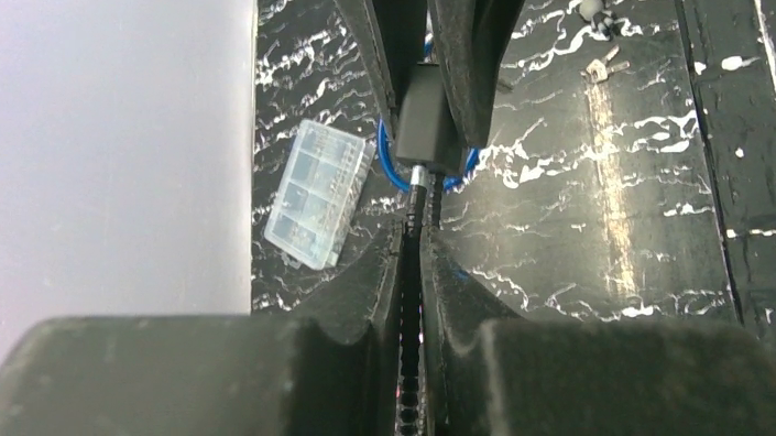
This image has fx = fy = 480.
Tell me how much farther the gripper must advance to line up with the thin metal stem at (417, 188). (in cm) Format: JSON -> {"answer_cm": 0.8}
Would the tool's pointing direction hit within 3 cm of the thin metal stem at (417, 188)? Format: JSON -> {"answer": true}
